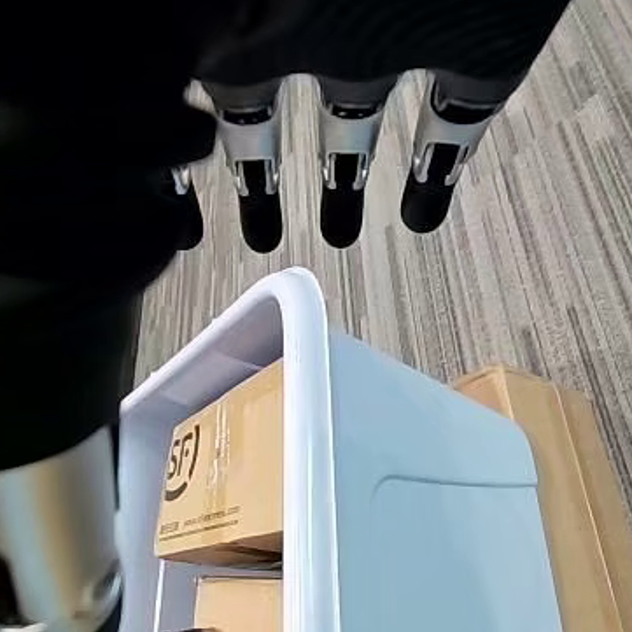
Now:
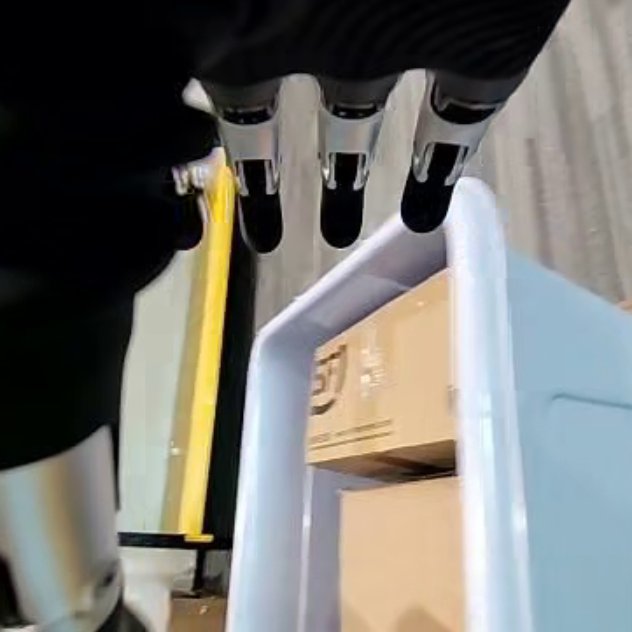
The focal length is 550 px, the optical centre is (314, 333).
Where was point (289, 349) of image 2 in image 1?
[148, 425]
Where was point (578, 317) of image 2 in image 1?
[407, 398]
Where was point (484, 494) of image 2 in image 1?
[304, 585]
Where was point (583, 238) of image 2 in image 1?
[434, 318]
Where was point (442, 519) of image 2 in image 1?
hidden
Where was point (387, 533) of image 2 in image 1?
[238, 624]
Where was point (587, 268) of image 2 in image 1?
[438, 345]
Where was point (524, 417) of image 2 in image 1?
[350, 500]
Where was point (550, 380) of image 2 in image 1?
[378, 461]
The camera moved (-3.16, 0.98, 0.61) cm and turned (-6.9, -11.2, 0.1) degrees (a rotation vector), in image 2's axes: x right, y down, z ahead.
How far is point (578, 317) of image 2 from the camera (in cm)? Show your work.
In image 1: (407, 398)
Lens distortion: small
Without the rotation = (407, 398) rotated by (6.9, 11.2, -0.1) degrees = (522, 333)
Shift in x = 522 − 578 = -56 px
Pixels from centre = 522 − 314 = 208 px
Depth = (focal length × move right − pixels from centre × move ahead) / shift = (550 × (-3.16) − 208 × 0.61) / (-56) = (-1738 − 126.88) / (-56) = -1864.88 / (-56) = 33.3 cm
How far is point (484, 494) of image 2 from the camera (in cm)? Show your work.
In image 1: (304, 585)
Lens distortion: small
Without the rotation = (304, 585) rotated by (6.9, 11.2, -0.1) degrees = (411, 512)
Shift in x = 411 − 484 = -73 px
Pixels from centre = 411 − 314 = 97 px
Depth = (focal length × move right − pixels from centre × move ahead) / shift = (550 × (-3.16) − 97 × 0.61) / (-73) = (-1738 − 59.17) / (-73) = -1797.17 / (-73) = 24.6 cm
